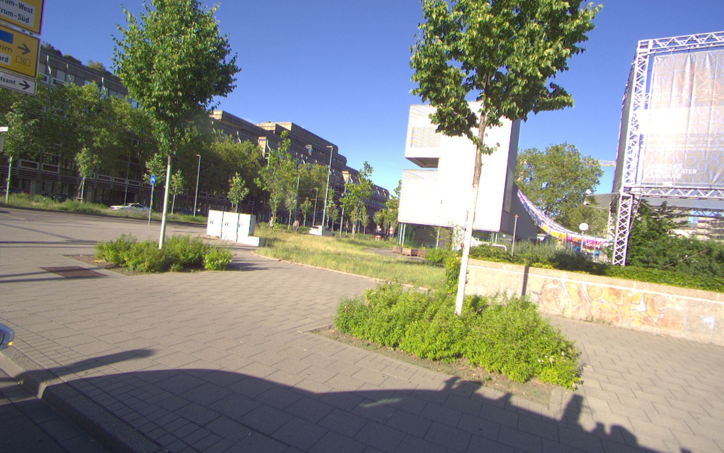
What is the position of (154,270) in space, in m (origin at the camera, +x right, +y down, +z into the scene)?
(-4.26, 0.67, 7.58)

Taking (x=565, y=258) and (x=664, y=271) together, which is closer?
(x=664, y=271)

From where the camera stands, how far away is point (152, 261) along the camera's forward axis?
7.50 m

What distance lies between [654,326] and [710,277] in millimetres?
7518

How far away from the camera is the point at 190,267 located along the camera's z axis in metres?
8.65

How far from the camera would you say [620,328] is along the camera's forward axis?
7323 millimetres

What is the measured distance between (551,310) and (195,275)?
25.0 ft

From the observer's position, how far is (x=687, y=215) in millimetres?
15816

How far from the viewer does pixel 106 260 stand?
8361 mm

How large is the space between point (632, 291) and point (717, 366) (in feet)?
6.92

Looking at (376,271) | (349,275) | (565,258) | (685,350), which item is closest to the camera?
(685,350)

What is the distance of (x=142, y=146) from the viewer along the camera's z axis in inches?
2256

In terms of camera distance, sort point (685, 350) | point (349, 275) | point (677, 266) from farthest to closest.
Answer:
point (677, 266), point (349, 275), point (685, 350)

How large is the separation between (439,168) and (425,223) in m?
5.02

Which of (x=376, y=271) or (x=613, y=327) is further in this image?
(x=376, y=271)

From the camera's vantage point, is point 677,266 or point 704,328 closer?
point 704,328

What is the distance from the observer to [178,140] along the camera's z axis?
8928mm

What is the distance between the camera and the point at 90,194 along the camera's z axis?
61.4 m

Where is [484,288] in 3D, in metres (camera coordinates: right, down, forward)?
(2.85, 1.17, 8.75)

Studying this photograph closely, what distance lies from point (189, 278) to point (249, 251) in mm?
6827

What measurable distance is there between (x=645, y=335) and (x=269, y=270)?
8.18 meters

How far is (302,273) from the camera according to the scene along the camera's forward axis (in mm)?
9609

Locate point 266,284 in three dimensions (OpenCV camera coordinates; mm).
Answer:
(-1996, 936, 7667)
